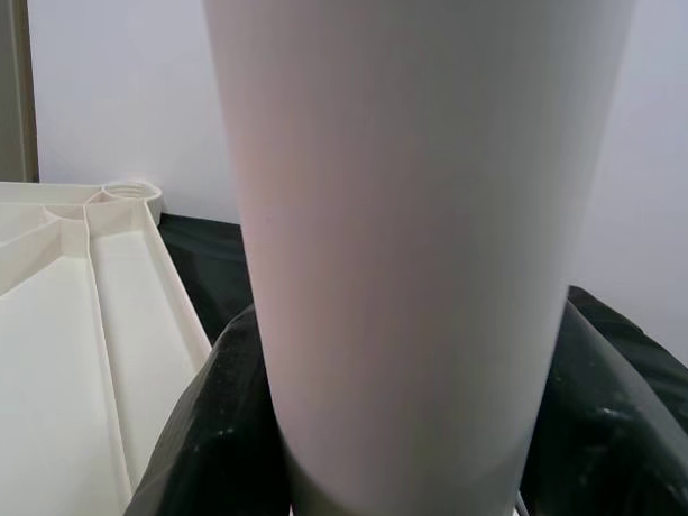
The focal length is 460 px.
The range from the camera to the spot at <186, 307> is 330 mm.
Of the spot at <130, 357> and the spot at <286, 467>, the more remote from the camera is the spot at <130, 357>.
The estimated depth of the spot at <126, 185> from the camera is 459 mm.
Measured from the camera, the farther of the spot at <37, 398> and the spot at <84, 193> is the spot at <84, 193>.
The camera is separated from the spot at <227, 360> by 63 mm.
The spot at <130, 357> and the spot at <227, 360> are 241 mm apart.
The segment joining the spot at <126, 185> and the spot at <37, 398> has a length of 286 mm.
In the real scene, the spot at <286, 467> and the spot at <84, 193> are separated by 480 mm, point to point.
